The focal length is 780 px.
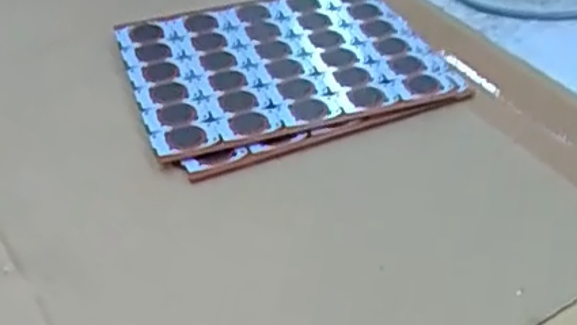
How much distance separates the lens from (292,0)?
1.439ft

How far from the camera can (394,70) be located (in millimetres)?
395

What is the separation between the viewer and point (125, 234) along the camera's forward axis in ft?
1.02

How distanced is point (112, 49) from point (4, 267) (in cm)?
14.6

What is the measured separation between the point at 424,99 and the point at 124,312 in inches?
7.13

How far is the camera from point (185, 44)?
0.41 m

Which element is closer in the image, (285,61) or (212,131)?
(212,131)

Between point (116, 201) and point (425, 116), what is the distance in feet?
0.51

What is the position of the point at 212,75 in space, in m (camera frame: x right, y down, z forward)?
(-0.038, -0.044, 0.391)

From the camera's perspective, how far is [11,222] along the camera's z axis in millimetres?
321

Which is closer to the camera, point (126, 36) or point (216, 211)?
point (216, 211)

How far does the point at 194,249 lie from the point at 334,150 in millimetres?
87

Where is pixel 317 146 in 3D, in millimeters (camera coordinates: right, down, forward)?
(13, -8, 359)

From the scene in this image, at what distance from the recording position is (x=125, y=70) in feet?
1.29

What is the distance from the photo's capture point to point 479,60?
431 millimetres

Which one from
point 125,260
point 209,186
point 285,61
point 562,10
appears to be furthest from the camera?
point 562,10

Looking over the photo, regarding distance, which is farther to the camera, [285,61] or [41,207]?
[285,61]

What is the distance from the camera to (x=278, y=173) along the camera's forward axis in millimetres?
351

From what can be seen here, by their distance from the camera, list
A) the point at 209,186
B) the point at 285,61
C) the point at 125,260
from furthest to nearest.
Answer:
the point at 285,61 > the point at 209,186 > the point at 125,260

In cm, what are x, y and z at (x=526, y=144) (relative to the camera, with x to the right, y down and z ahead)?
(11.3, -0.8, 36.8)

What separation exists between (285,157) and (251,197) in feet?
0.10

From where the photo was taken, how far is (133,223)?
0.32 m
